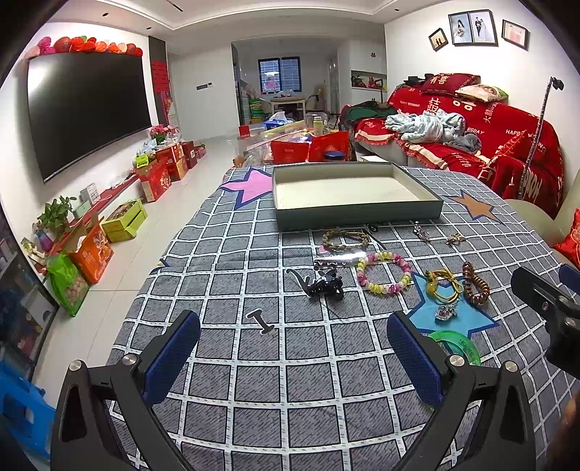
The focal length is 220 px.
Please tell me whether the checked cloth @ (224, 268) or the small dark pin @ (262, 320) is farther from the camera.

checked cloth

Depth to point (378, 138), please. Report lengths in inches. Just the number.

72.9

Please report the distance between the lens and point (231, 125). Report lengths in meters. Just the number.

4.157

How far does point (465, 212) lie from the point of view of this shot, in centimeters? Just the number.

35.7

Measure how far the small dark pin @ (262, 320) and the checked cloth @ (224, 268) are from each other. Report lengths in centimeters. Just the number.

9.5

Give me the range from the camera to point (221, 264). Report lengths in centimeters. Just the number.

27.6

